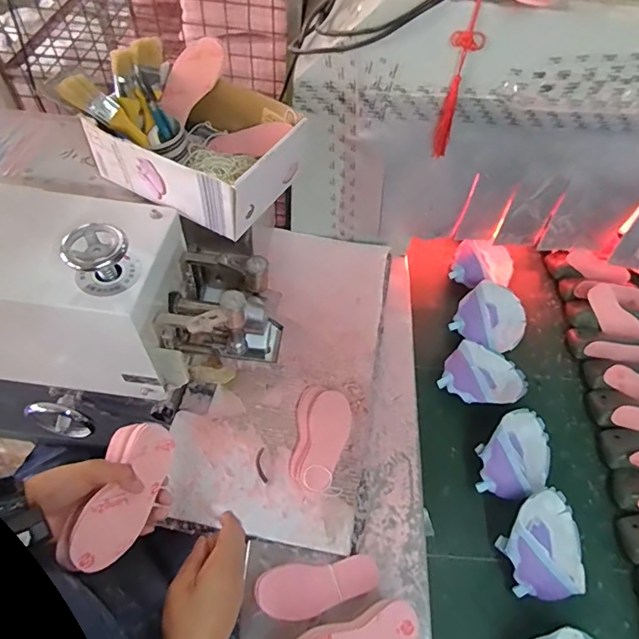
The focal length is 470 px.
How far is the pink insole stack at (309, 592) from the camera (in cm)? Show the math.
Edge pixels: (255, 598), (378, 581)
True span ≈ 15.8 cm
Apparent span = √((378 − 255)² + (598 − 581)²) = 124 px
Distance = focal length × true span / apparent span = 470 × 15.8 / 124 = 59.9 cm
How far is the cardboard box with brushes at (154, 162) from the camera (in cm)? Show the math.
Edge pixels: (64, 77), (241, 235)
True span ≈ 31.2 cm
Apparent span = √((241 − 64)² + (235 − 77)²) = 237 px
Distance = focal length × true span / apparent span = 470 × 31.2 / 237 = 61.9 cm
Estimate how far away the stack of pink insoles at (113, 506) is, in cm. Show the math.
Edge pixels: (159, 425), (79, 571)
True span ≈ 18.1 cm
Apparent span = √((159 − 79)² + (571 − 425)²) = 166 px
Distance = focal length × true span / apparent span = 470 × 18.1 / 166 = 51.2 cm
